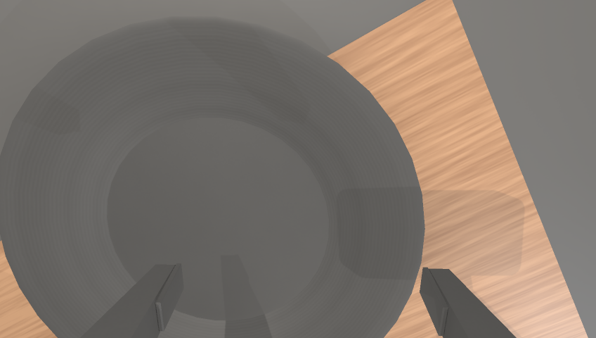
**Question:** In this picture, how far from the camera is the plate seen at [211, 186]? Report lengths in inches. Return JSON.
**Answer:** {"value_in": 7.0}

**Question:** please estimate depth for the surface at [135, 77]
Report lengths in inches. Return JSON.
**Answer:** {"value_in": 6.1}

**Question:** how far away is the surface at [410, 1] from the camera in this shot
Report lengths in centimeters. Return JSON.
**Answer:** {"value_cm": 15.7}

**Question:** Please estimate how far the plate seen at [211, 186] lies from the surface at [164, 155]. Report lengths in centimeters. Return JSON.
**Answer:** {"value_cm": 2.5}

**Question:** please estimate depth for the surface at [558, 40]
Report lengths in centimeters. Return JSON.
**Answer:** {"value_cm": 16.1}

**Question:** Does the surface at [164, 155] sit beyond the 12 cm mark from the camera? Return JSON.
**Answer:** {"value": true}

